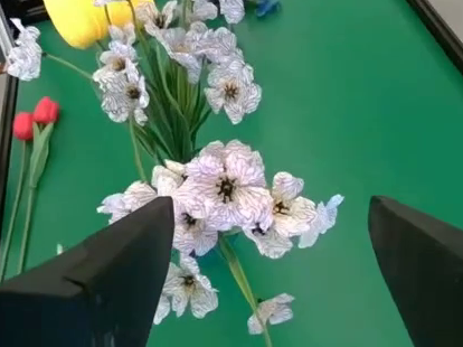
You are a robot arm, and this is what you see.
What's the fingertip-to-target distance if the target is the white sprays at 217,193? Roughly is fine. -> 0.05 meters
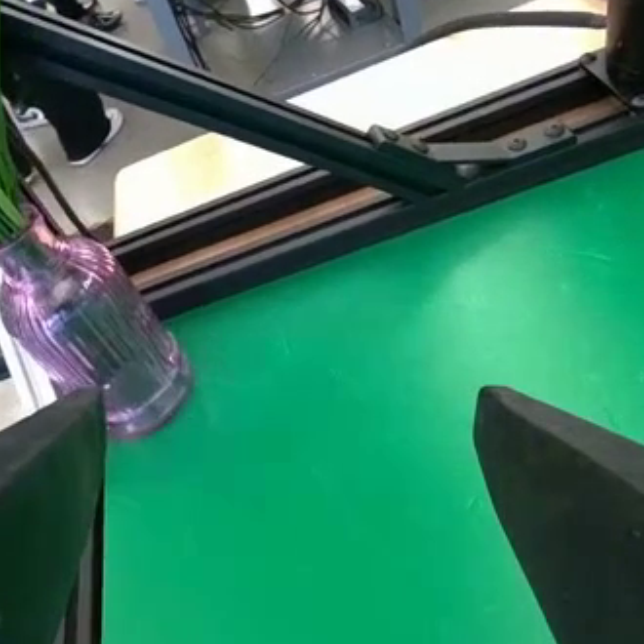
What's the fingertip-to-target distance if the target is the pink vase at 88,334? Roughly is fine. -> 0.20 meters
